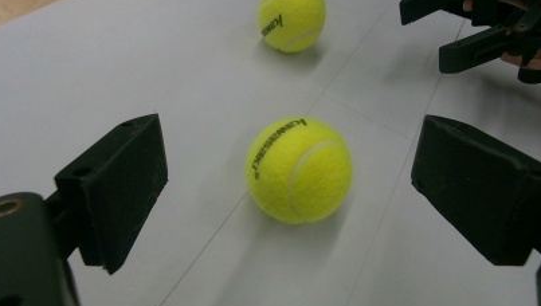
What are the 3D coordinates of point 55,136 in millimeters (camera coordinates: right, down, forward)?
(-163, -13, 219)

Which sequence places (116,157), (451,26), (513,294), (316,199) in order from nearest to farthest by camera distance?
(116,157)
(316,199)
(513,294)
(451,26)

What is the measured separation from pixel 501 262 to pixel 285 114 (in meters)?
0.200

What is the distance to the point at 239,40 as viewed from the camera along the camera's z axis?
31.0 centimetres

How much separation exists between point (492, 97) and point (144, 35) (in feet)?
1.201

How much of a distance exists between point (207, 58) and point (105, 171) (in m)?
0.245

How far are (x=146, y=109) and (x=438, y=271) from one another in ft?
0.818

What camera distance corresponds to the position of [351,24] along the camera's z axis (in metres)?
0.352

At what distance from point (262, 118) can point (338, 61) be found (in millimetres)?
120

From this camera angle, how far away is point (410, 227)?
8.17 inches

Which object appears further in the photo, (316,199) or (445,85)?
(445,85)

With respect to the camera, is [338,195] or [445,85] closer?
[338,195]

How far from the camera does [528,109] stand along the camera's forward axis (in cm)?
29.6

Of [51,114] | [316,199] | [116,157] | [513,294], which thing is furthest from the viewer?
[51,114]

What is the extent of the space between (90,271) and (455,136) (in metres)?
0.195

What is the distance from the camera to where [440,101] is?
28.9cm

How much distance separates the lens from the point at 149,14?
0.321 metres

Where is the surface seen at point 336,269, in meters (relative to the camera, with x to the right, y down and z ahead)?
(0.042, 0.074, 0.186)

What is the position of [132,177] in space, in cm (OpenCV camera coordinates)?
(-3.6, 0.7, 7.7)

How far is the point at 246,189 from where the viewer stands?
0.211 meters

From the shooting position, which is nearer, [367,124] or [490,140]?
[490,140]

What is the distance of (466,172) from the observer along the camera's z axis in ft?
0.252

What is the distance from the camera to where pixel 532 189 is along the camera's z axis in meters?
0.062
